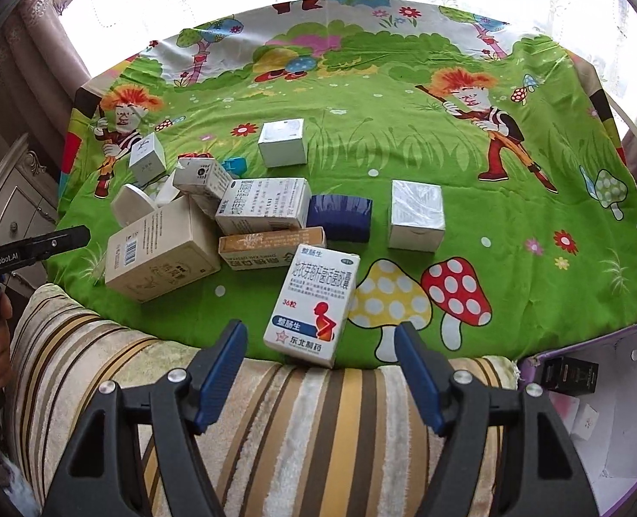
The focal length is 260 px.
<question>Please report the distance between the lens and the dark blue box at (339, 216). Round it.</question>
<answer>20 cm</answer>
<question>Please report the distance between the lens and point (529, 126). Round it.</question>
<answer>24 cm</answer>
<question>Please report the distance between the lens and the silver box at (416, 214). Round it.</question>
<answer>18 cm</answer>
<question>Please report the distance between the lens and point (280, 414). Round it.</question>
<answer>11 cm</answer>
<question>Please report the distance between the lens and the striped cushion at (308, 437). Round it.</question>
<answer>10 cm</answer>
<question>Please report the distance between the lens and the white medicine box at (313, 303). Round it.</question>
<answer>15 cm</answer>
